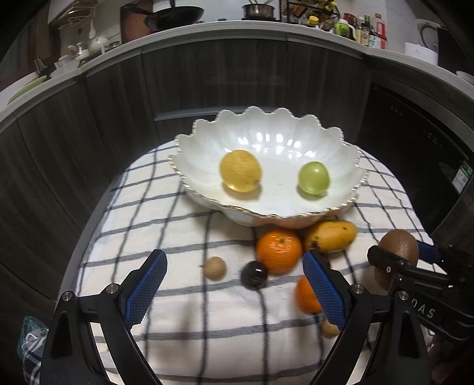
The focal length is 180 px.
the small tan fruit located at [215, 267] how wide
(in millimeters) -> Edge to edge, the small tan fruit located at [215, 267] spans 25 mm.
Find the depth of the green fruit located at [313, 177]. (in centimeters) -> The depth of the green fruit located at [313, 177] is 22.8 cm.
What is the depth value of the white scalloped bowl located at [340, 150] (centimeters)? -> Looking through the camera, the white scalloped bowl located at [340, 150] is about 26.8 cm away.
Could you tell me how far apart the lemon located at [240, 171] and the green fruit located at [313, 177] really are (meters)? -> The Euclidean distance from the lemon located at [240, 171] to the green fruit located at [313, 177] measures 0.098 m.
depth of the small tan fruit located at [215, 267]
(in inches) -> From the viewpoint of this photo, the small tan fruit located at [215, 267] is 6.9 in away.
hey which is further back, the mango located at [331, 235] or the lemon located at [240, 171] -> Between the lemon located at [240, 171] and the mango located at [331, 235], the one that lies farther from the camera is the lemon.
